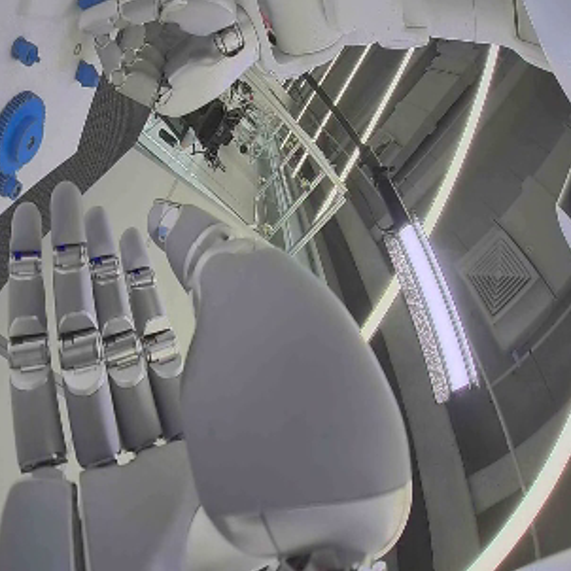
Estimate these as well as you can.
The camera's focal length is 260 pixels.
Input: Say whether point (89, 142) is located less than 6.4 inches from the camera that shot this. Answer in JSON.
Output: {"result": false}
Input: Between point (50, 33) and point (104, 131), which is nearer the lens? Answer in JSON.
Output: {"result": "point (50, 33)"}
Input: What's the spatial distance between point (27, 116) and point (104, 131) in inches? Answer in JSON.
Output: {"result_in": 11.8}
Input: Tell me how far into the scene point (399, 367) sits, measured from the camera. Use inches. Answer in JSON.
Output: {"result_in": 101.9}
Input: What distance separates point (27, 116) from the camera in inches? Answer in JSON.
Output: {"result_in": 4.6}
Input: Who's farther from the camera here, point (67, 72) or point (38, 131)? Answer in JSON.
Output: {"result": "point (67, 72)"}
